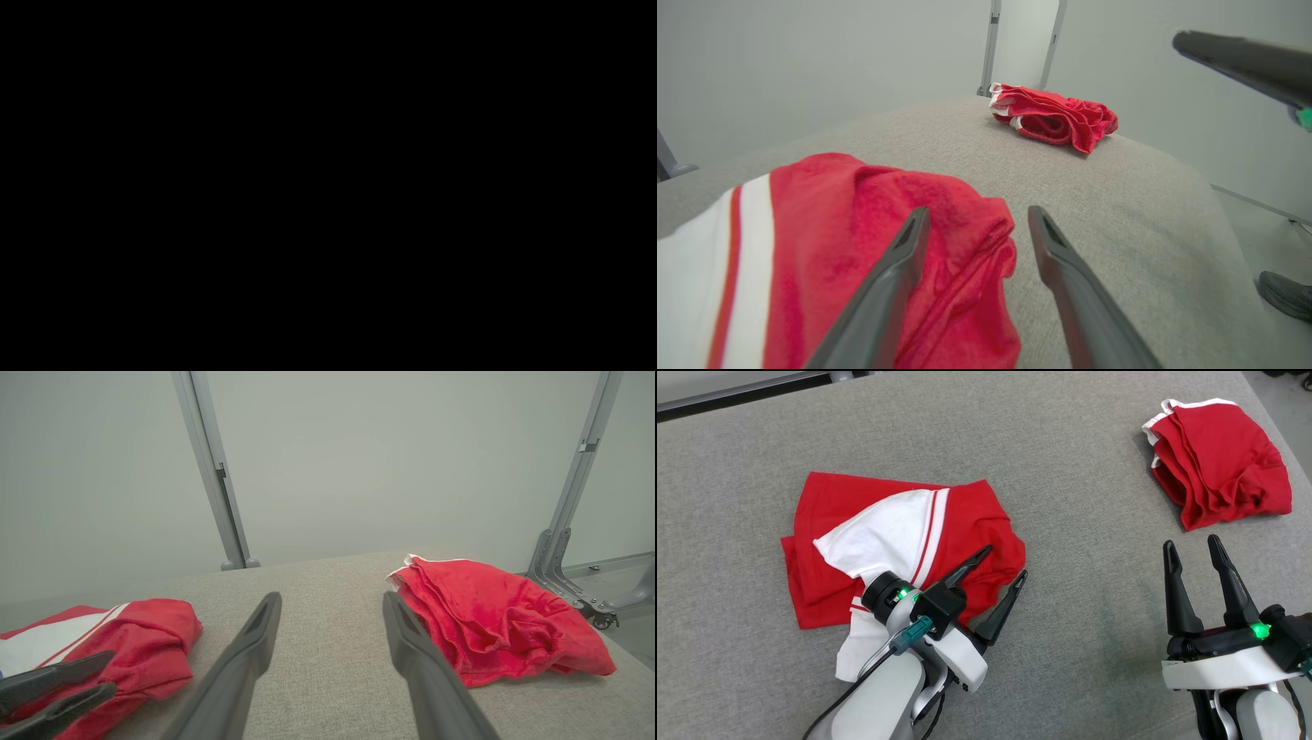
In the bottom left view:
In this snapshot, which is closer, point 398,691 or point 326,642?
point 398,691

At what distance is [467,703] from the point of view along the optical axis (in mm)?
61

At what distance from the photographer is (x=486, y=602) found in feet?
0.781

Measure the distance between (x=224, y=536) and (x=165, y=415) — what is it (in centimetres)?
30.4

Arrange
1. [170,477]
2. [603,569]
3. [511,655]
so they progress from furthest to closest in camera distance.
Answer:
[603,569]
[170,477]
[511,655]

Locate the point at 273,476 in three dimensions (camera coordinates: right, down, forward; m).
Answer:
(-0.134, -0.253, 0.649)

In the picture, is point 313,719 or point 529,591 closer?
point 313,719

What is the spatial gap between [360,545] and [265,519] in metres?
0.288

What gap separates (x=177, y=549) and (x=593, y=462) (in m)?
1.228

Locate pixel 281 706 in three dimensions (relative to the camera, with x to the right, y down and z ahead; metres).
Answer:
(-0.034, 0.102, 0.195)

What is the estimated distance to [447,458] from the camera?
675mm

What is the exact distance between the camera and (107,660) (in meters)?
0.173

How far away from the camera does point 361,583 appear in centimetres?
34.7

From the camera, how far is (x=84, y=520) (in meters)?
0.642

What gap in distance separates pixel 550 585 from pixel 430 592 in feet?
2.934

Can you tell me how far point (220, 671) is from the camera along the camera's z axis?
0.226 ft

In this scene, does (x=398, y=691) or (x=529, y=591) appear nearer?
(x=398, y=691)

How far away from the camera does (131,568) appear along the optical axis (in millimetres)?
720

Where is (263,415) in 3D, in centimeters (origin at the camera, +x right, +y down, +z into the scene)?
(-14.4, -37.0, 58.3)

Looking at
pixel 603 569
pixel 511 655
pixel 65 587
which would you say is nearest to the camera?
pixel 511 655

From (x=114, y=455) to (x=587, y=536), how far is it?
4.627ft

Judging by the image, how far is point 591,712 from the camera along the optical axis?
0.174 m

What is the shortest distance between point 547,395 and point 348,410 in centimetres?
52.8
